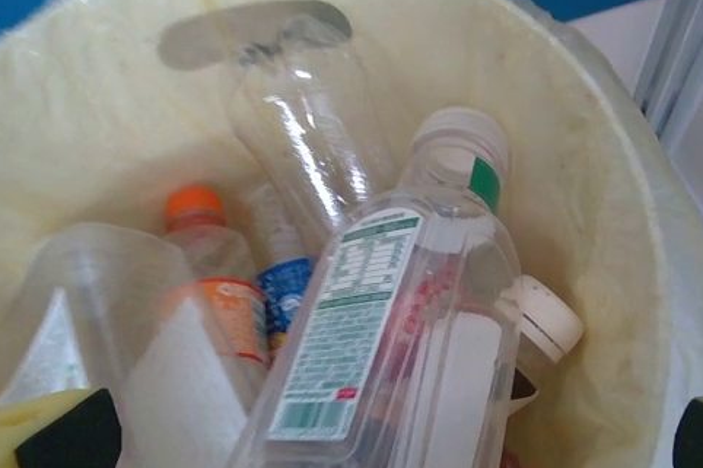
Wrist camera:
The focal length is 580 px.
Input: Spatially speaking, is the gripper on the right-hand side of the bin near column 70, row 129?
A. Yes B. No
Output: A
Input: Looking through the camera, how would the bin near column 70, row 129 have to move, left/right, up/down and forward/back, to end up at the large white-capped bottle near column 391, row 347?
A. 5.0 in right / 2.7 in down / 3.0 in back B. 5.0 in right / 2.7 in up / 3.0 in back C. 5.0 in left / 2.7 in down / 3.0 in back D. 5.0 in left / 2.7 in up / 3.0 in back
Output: A
